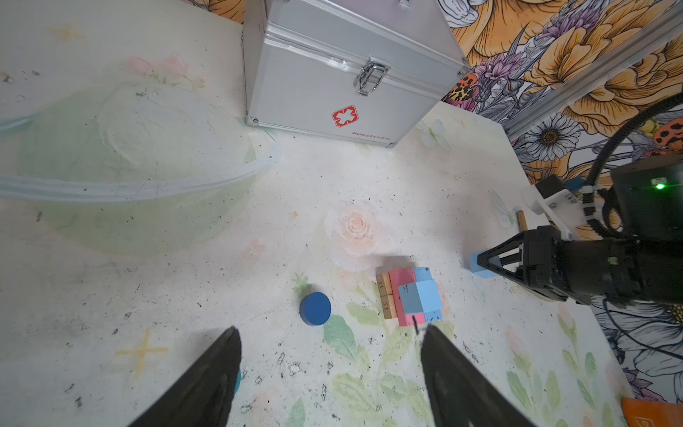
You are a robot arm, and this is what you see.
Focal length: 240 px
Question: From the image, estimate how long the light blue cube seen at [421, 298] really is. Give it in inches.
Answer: 1.6 inches.

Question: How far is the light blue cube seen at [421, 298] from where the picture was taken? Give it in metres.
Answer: 0.252 metres.

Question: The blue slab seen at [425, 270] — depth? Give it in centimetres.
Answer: 31.2 centimetres.

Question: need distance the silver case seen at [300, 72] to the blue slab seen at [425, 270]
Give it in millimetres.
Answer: 270 millimetres.

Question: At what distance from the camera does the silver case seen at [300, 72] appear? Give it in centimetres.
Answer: 25.9 centimetres.

